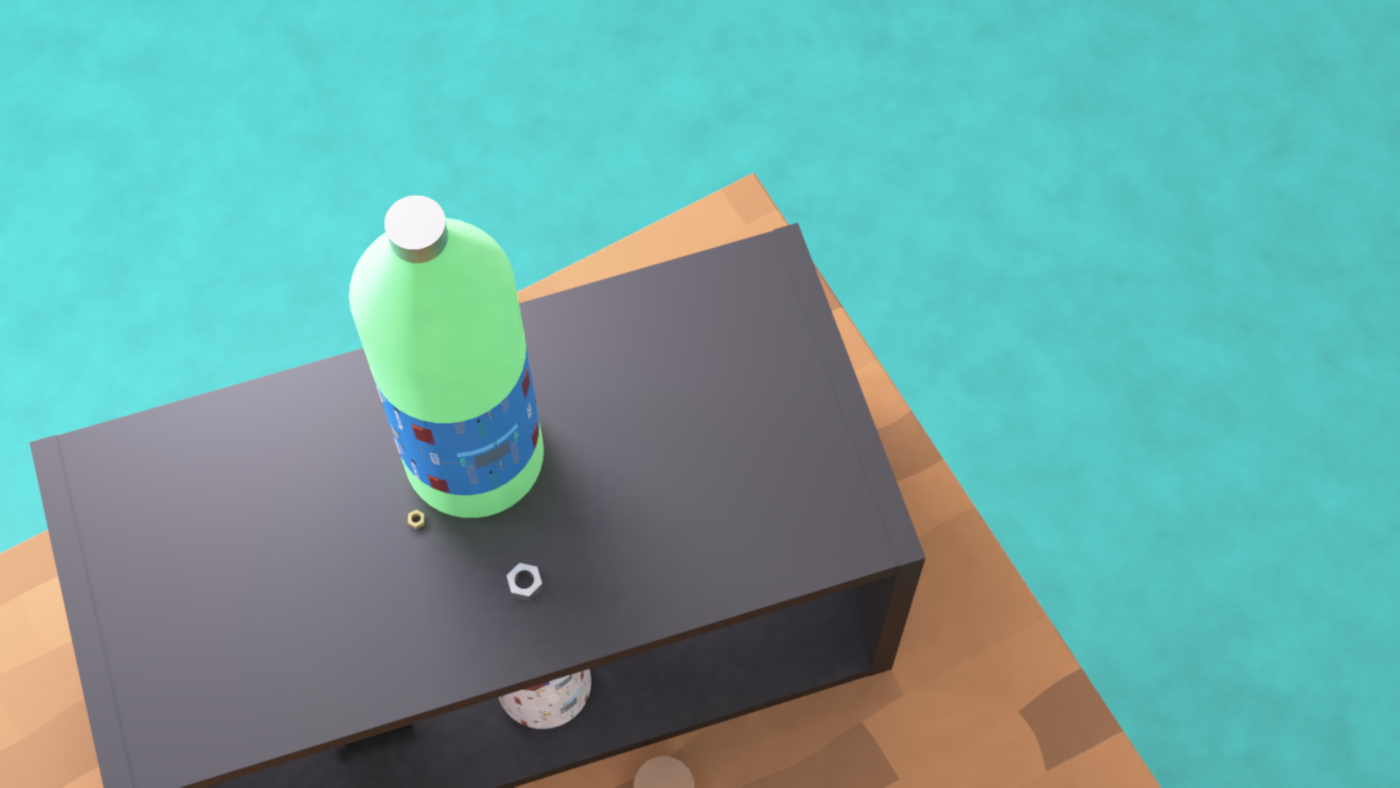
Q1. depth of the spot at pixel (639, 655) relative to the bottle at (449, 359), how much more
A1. 1.4 feet

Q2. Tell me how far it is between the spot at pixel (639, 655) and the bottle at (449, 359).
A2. 1.6 feet

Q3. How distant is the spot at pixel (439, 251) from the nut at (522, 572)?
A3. 1.0 feet

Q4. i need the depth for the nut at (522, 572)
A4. 4.3 feet

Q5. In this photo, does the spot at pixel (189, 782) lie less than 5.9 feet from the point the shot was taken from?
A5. yes

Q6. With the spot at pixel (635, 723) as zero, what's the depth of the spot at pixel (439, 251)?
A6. -1.5 feet

